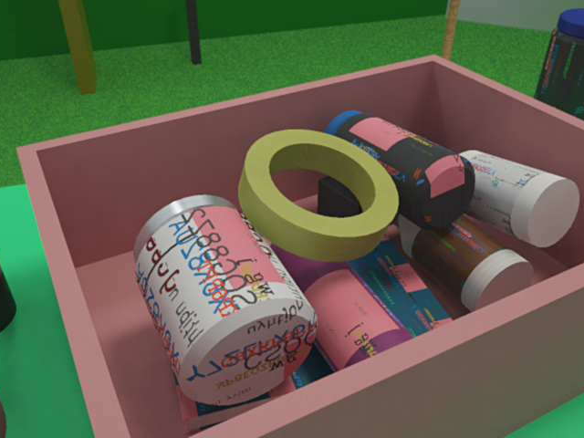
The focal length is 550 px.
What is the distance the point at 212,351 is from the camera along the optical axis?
291 millimetres

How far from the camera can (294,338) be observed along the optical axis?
1.056 feet

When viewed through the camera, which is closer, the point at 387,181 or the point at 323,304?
the point at 323,304

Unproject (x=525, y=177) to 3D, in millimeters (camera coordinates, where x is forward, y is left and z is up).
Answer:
(410, -169, 30)

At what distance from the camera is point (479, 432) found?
12.83 inches

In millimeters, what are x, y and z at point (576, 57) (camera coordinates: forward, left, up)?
(587, -294, 168)

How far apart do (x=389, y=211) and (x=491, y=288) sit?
3.93 inches

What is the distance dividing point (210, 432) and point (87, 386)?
6.0 centimetres

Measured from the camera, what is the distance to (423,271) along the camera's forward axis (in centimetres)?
47.2

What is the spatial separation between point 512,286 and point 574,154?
11.8 centimetres

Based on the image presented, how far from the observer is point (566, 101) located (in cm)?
61.4

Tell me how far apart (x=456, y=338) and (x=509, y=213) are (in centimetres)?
18.2

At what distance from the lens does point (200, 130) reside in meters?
0.461

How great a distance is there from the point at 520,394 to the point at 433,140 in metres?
0.315

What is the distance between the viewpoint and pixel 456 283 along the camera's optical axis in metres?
0.417

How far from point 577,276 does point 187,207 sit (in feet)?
0.744

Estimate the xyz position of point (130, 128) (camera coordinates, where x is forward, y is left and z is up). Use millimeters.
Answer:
(431, 129, 72)

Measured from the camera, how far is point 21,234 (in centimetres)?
51.4

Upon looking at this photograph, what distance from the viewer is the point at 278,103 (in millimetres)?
486
